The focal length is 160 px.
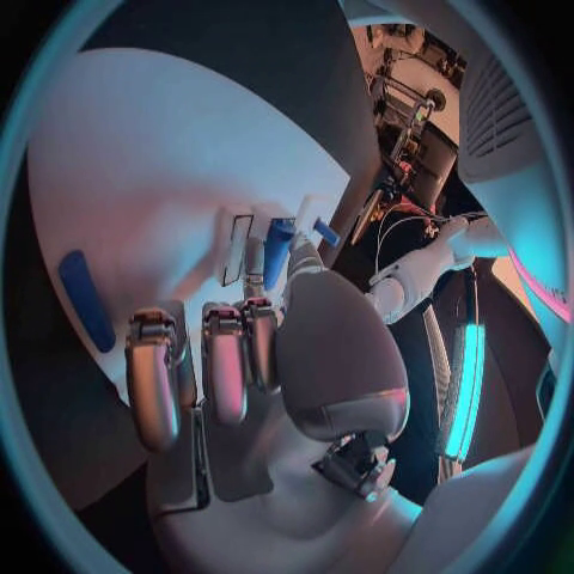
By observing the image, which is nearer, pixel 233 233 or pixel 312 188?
pixel 233 233

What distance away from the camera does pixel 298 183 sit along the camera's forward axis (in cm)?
16.1

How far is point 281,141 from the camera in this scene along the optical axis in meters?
0.111

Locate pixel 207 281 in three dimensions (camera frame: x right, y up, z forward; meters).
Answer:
(-0.066, 0.003, 0.131)

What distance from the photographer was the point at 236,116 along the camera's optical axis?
7.4 centimetres

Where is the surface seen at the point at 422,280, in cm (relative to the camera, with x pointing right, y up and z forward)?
(36.5, 1.0, 33.2)

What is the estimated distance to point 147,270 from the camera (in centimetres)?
7.9

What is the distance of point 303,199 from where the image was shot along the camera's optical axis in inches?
7.36

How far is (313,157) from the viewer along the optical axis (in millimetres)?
156

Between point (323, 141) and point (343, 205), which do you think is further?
point (343, 205)

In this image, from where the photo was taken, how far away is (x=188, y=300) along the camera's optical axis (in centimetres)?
12.3

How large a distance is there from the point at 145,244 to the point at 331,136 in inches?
8.11

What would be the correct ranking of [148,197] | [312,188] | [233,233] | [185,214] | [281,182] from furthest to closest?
1. [312,188]
2. [281,182]
3. [233,233]
4. [185,214]
5. [148,197]

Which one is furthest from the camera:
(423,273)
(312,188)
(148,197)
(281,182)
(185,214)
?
(423,273)

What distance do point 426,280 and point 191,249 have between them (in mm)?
498

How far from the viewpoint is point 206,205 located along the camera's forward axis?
0.305 feet

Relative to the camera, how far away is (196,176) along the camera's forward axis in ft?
0.254

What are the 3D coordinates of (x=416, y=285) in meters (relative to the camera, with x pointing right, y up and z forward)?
(0.341, 0.000, 0.332)

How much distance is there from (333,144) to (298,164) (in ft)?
0.235

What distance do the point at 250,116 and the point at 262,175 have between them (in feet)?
0.133

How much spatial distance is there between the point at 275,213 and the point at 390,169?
0.605 metres

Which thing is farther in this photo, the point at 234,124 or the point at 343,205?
the point at 343,205

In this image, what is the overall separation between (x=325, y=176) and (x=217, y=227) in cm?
16.5
